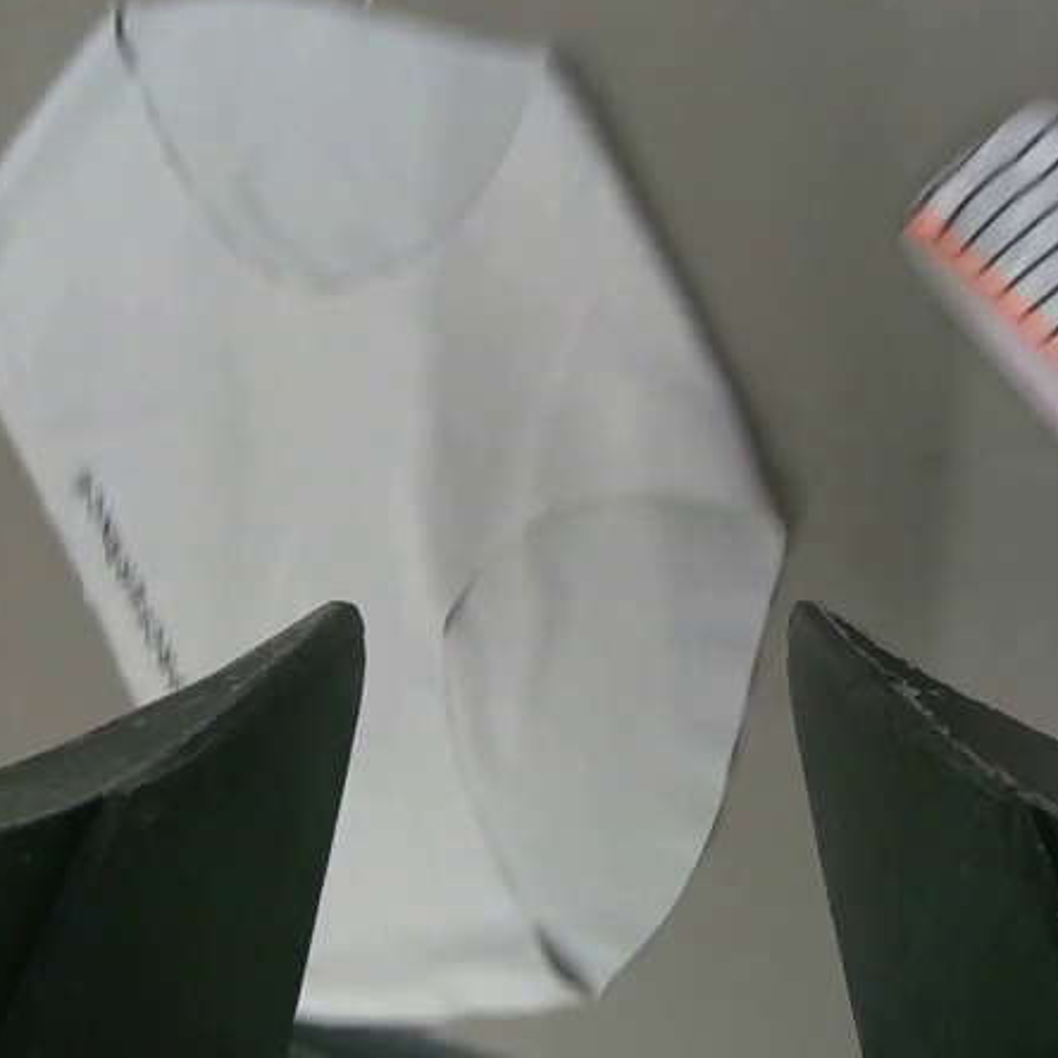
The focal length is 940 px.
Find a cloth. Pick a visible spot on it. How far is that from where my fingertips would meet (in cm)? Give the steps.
Where the fingertips would meet: at (574, 621), depth ≈ 14.9 cm
Cloth: at (308, 301), depth ≈ 26.7 cm
Forward = object depth − fingertip depth = 26.7 − 14.9 = 11.8 cm
Right of the fingertips ≈ -7.9 cm
Down from the fingertips ≈ -7.5 cm
Total distance = √(forward² + right² + down²) = √(11.8² + (-7.9)² + (-7.5)²) = 16.1 cm
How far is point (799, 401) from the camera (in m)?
0.218
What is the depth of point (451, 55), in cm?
24.2
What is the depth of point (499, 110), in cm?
23.8
